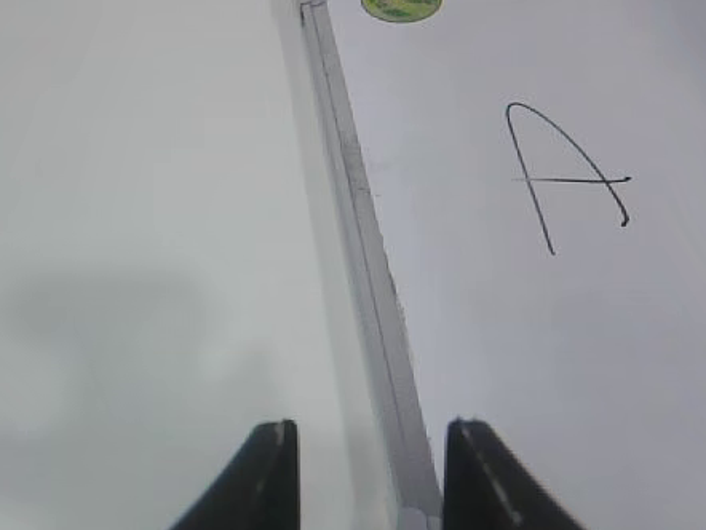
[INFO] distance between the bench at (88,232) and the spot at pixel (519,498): 40.3 centimetres
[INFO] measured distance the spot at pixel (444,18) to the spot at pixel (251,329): 29.6 centimetres
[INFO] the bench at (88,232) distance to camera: 45.4 centimetres
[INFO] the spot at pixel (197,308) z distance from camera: 41.7 centimetres
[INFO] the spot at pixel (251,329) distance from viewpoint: 40.8 centimetres
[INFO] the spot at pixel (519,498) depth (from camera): 9.2 centimetres
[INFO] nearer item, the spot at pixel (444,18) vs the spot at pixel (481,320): the spot at pixel (481,320)
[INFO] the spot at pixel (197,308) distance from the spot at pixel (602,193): 24.2 centimetres
